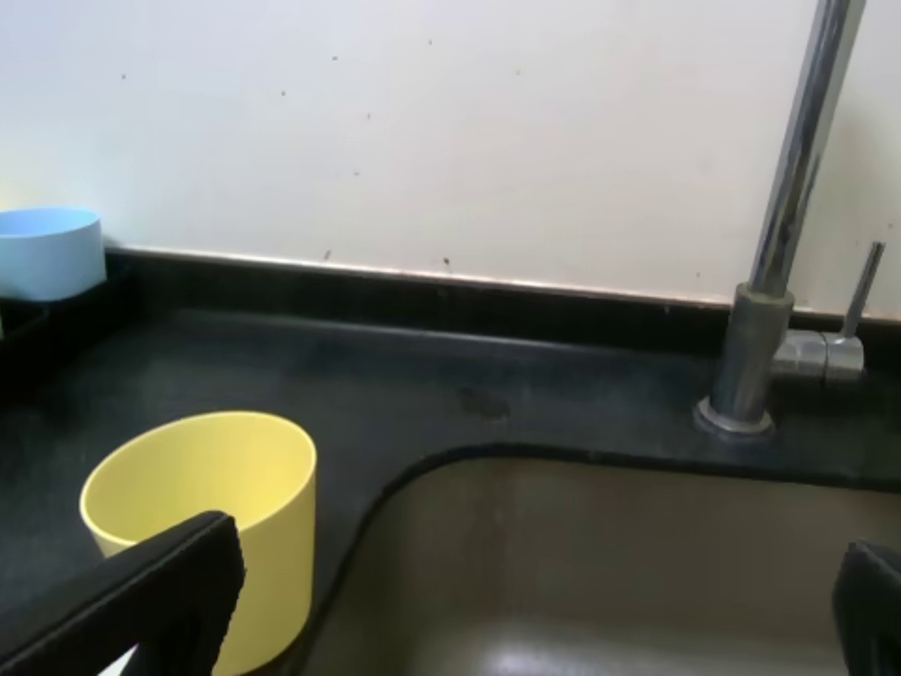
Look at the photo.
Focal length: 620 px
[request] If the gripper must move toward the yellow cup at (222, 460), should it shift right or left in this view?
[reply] left
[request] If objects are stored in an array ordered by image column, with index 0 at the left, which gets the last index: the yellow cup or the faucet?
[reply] the faucet
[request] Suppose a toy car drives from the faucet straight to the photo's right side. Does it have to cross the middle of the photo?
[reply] no
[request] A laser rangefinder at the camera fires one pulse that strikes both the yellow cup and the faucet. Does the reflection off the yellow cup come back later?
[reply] no
